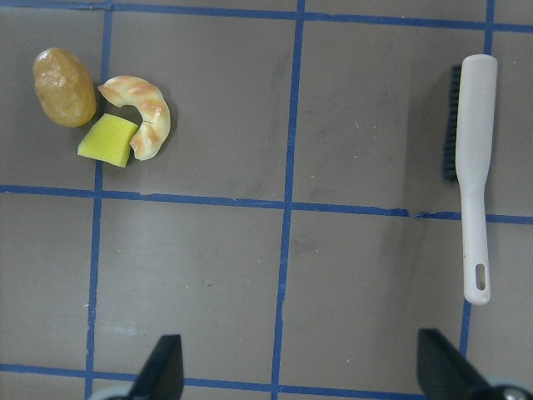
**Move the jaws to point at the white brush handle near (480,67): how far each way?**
right by 8.8 inches, then up by 7.0 inches

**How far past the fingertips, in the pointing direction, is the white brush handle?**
11.6 inches

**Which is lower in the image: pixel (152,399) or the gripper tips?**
pixel (152,399)

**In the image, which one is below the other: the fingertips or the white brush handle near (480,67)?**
the fingertips

